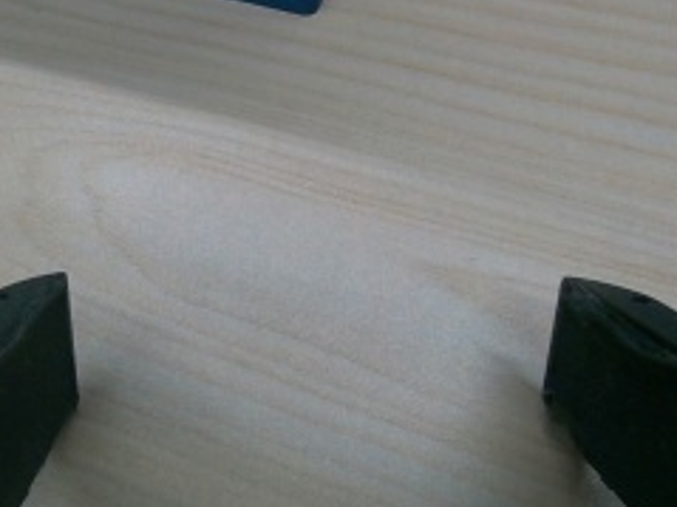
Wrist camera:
In terms of distance from the camera, does pixel (49, 24) exceed pixel (556, 497)?
Yep
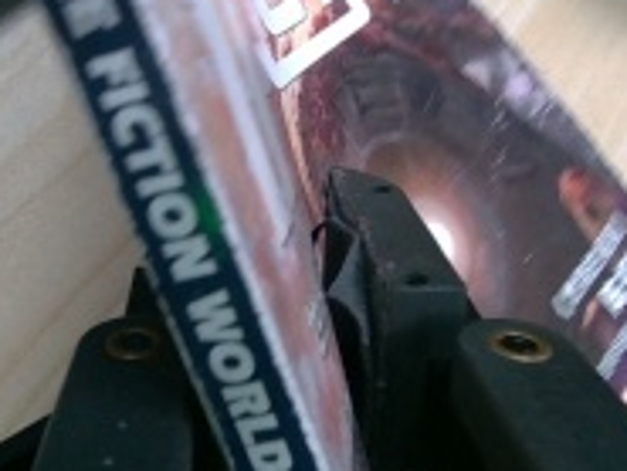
In terms of distance from the camera, does pixel (618, 113) exceed pixel (1, 133)?
Yep
